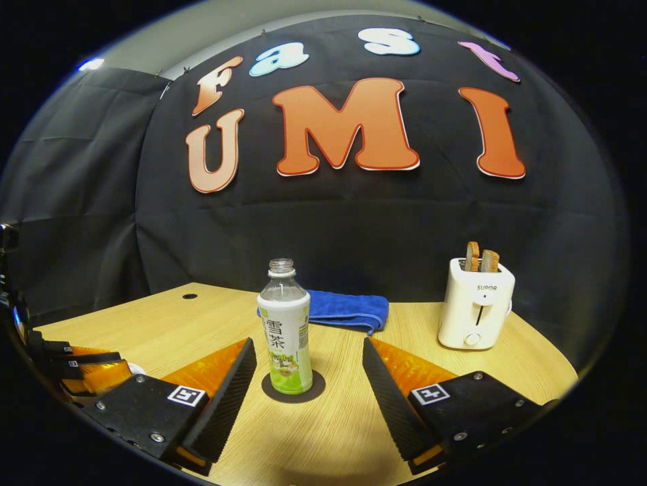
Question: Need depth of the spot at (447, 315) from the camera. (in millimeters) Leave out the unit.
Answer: 290

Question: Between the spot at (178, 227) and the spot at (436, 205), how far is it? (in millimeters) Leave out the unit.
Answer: 783

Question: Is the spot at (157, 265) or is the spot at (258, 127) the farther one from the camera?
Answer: spot at (157, 265)

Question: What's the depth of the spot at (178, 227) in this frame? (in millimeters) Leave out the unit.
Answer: 637

